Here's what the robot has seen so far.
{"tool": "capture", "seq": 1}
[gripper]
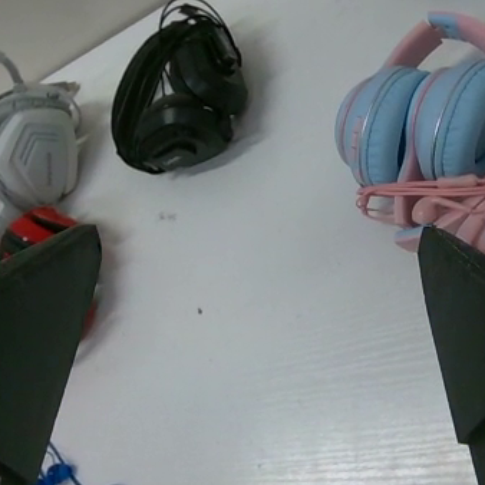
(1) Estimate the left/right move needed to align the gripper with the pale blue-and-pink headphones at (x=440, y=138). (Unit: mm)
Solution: 102 millimeters right
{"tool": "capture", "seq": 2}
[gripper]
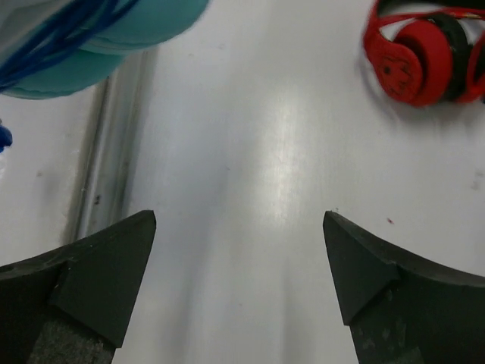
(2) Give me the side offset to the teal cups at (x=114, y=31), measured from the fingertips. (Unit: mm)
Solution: 59 millimeters left
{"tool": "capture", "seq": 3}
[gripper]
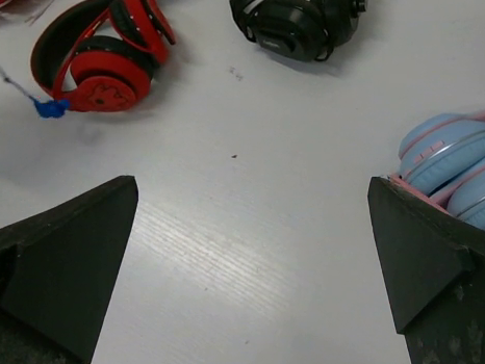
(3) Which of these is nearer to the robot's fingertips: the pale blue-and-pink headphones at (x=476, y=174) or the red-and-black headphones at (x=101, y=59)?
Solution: the pale blue-and-pink headphones
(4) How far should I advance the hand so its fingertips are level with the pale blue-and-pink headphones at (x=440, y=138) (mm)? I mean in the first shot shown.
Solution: 151 millimeters
